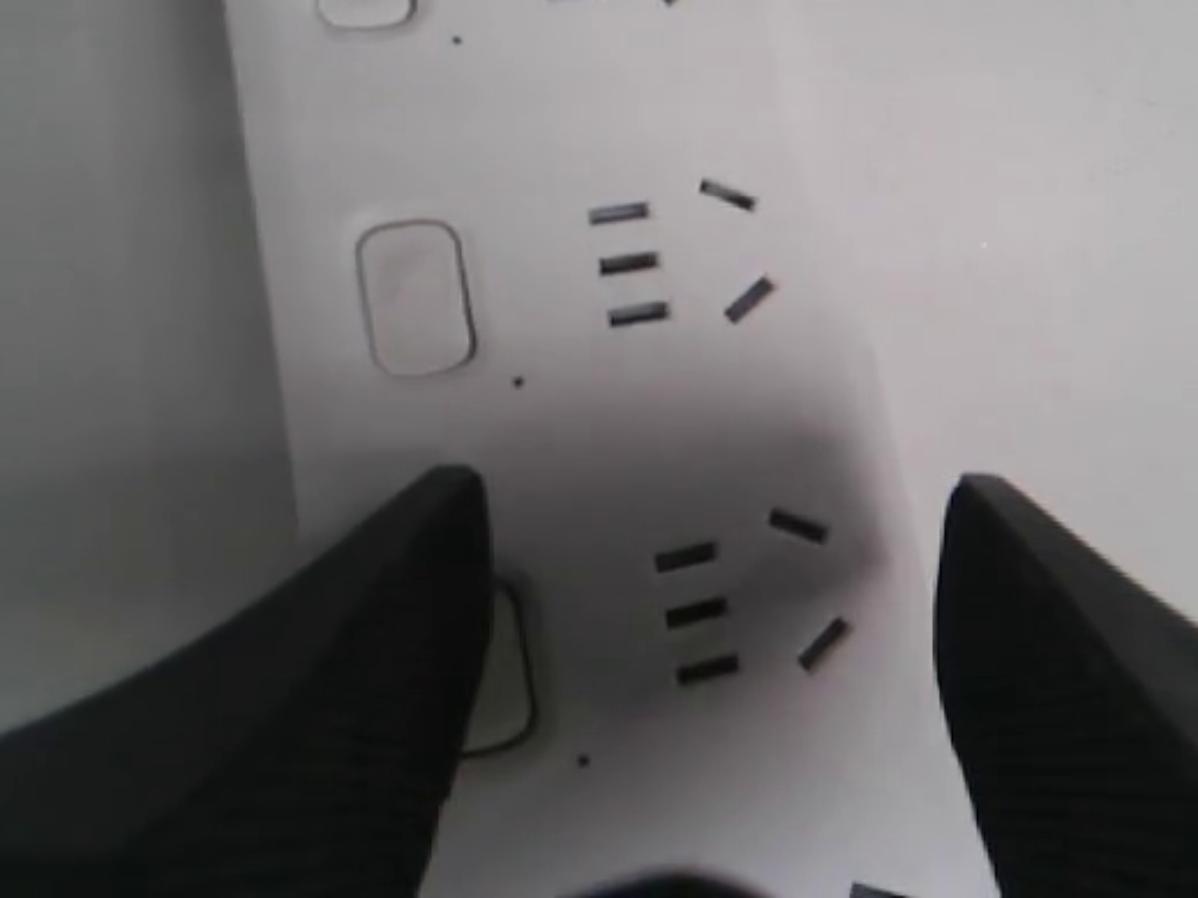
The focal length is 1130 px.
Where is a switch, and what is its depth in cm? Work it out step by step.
Position in the image: (414, 296)
Edge pixels: (403, 223), (428, 376)
Size in the image = √((428 − 403)² + (376 − 223)²) = 155 px
True size ≈ 1.7 cm
Depth = focal length × true size / size in the image = 1130 × 1.7 / 155 = 12.4 cm
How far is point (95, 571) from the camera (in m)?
0.132
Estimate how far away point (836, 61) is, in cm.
16.7
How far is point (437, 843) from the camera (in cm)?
11.6
